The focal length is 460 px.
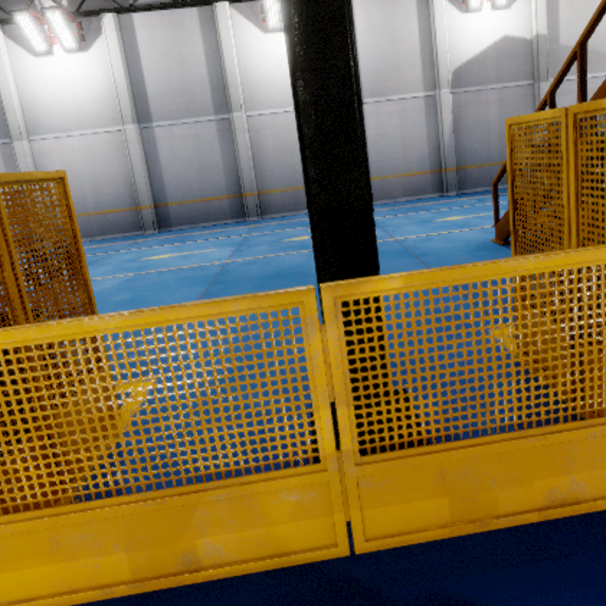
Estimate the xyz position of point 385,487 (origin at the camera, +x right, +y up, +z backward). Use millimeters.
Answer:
(449, -956, -2570)

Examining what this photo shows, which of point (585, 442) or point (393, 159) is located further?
point (393, 159)

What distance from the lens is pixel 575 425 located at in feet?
8.12

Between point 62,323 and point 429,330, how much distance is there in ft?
13.2

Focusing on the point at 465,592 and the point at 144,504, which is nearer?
the point at 465,592

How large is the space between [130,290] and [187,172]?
9.61 m

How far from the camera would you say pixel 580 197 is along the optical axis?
298 cm

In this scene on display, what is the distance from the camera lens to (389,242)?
34.3 ft

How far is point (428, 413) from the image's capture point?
377 centimetres

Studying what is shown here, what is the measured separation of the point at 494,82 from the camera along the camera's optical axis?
16607mm

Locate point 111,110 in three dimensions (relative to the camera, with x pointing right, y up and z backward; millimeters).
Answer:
(-7074, 7271, -17011)

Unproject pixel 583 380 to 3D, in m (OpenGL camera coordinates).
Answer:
(2.13, -0.57, -3.41)

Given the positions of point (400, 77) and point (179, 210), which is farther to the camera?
point (179, 210)

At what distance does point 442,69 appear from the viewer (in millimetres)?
16261

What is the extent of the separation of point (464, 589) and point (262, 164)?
16.9 meters

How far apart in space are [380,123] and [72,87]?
11497 millimetres

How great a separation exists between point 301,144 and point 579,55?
4.82 meters

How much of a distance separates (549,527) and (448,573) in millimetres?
634

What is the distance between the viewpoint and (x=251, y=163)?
17.4 meters

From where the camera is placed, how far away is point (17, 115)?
16889 millimetres

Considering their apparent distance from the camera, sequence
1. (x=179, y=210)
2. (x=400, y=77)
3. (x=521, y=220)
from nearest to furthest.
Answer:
(x=521, y=220), (x=400, y=77), (x=179, y=210)

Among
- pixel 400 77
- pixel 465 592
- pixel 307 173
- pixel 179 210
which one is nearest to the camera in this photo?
pixel 465 592

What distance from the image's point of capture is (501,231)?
8.71 m
